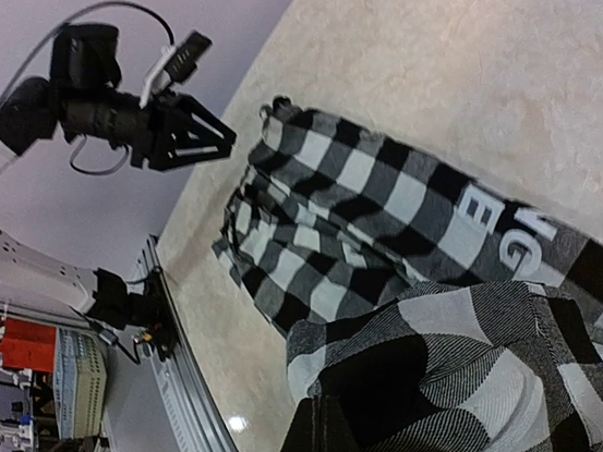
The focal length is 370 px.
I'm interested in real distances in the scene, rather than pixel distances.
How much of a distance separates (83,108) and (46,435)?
12.354 ft

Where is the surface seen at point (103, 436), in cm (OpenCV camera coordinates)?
(-52.8, 55.4, 78.0)

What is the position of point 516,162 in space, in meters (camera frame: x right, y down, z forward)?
(0.176, -0.052, 0.268)

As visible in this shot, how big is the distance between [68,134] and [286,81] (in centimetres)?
33.9

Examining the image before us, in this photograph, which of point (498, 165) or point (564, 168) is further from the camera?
point (498, 165)

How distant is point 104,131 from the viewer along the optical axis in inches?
14.17

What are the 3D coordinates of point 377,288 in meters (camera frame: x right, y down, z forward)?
(0.063, 0.052, 0.302)

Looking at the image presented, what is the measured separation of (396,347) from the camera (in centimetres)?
12.8

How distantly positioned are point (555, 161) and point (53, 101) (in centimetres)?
48.0

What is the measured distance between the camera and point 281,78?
0.575 meters

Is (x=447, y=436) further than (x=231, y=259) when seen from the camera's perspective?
No

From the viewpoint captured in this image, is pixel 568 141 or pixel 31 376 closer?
pixel 568 141

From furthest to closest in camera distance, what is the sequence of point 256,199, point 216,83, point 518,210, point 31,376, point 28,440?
point 31,376 → point 28,440 → point 216,83 → point 256,199 → point 518,210

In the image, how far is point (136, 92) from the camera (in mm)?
619

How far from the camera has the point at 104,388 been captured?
2.624 feet

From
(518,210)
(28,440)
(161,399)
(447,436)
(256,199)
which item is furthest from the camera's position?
(28,440)

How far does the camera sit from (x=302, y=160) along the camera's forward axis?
17.40 inches

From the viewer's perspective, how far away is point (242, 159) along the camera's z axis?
0.591 meters

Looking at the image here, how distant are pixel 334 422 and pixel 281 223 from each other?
370 millimetres

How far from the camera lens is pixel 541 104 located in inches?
10.20

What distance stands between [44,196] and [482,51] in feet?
2.588

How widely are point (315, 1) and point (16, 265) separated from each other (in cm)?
65.8

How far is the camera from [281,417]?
378 millimetres
